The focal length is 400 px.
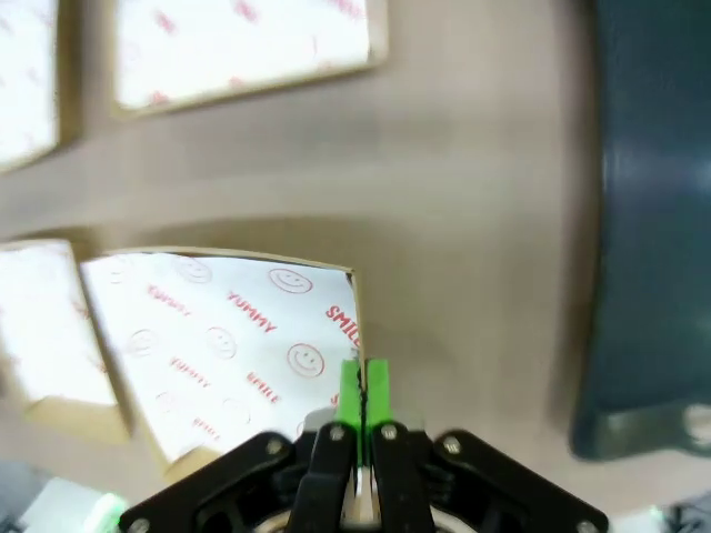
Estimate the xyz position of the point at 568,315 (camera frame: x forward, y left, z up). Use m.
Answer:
(0.195, -0.114, -0.022)

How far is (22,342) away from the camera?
0.831ft

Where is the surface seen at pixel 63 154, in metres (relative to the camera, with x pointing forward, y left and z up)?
(0.198, 0.184, 0.076)

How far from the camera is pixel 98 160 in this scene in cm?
19.7

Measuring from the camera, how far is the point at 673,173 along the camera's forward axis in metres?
0.157

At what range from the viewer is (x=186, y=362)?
0.182 meters

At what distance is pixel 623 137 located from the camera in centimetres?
15.6

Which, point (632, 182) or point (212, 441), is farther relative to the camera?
point (212, 441)

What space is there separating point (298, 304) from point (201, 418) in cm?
9.9

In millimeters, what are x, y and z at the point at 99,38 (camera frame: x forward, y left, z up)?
(172, 151, 140)

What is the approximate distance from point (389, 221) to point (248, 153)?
0.077 metres

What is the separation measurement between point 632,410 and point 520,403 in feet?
0.262

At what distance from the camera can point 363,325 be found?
0.685ft

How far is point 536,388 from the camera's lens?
0.692ft

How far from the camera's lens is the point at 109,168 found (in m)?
0.198

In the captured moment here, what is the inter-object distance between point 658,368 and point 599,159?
13.3cm

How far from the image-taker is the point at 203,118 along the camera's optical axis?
7.23 inches

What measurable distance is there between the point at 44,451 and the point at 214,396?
0.303 metres

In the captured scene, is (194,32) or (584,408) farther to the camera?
(584,408)

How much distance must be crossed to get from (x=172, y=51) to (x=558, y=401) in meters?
0.290
